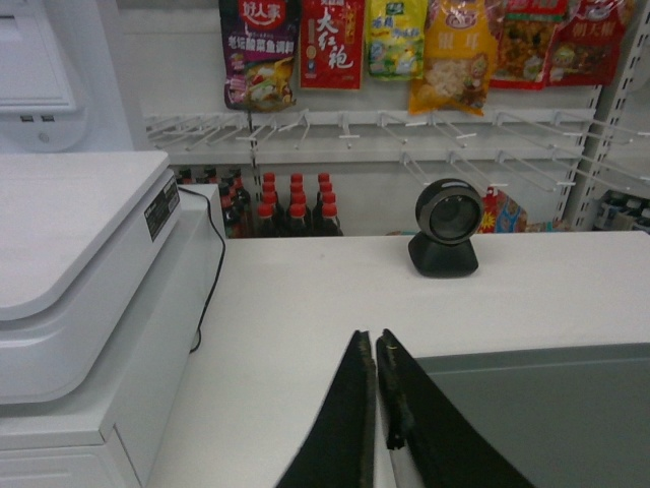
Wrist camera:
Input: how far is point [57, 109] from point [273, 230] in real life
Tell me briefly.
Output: Best guess: 481 mm.
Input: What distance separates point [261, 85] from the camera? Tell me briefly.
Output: Approximately 946 mm.
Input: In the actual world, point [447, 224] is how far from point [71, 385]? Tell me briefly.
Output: About 473 mm apart.
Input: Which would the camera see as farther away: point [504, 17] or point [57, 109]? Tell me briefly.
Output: Point [504, 17], by depth.
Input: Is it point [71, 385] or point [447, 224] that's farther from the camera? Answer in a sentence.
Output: It's point [447, 224].
